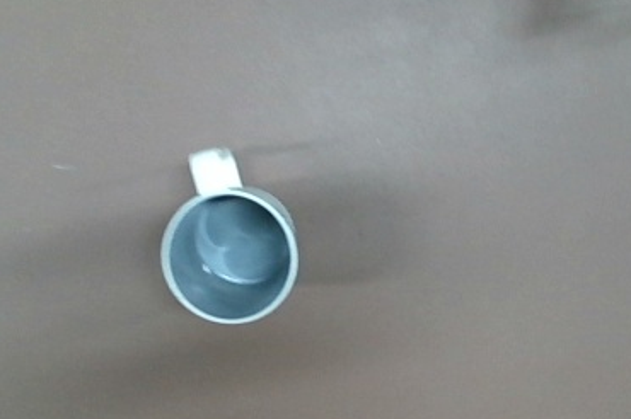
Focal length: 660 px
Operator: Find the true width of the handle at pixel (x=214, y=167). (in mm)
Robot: 30 mm
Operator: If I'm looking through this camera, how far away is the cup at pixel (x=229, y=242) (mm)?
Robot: 499 mm
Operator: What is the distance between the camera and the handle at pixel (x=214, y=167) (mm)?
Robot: 444 mm
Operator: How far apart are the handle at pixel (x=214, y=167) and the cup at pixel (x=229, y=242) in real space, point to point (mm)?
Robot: 73 mm
